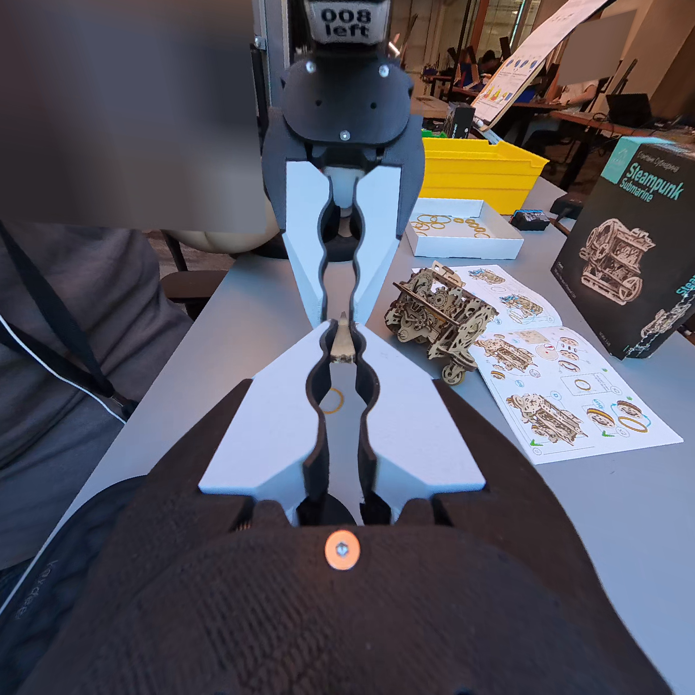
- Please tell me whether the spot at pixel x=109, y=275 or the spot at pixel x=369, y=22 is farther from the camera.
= spot at pixel x=109, y=275
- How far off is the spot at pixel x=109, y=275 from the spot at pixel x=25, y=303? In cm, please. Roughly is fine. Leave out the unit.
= 7
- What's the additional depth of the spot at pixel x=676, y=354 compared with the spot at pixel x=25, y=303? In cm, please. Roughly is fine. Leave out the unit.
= 11
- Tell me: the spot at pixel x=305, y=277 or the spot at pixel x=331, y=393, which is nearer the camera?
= spot at pixel x=305, y=277
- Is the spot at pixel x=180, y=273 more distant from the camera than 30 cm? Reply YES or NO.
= YES
